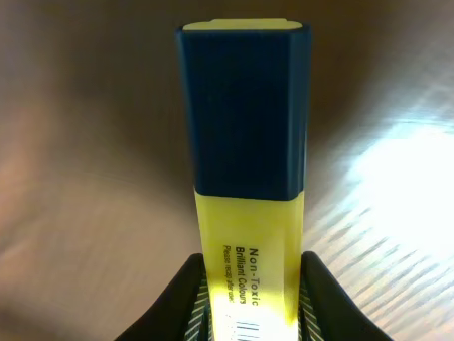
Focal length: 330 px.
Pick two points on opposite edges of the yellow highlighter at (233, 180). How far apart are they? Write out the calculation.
Real size ≈ 2.2 cm
Opposite edges: (195, 180), (303, 180)
Size in pixels = 303 − 195 = 108 px
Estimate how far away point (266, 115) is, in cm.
6.0
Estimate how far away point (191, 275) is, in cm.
7.5
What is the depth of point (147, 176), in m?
0.117
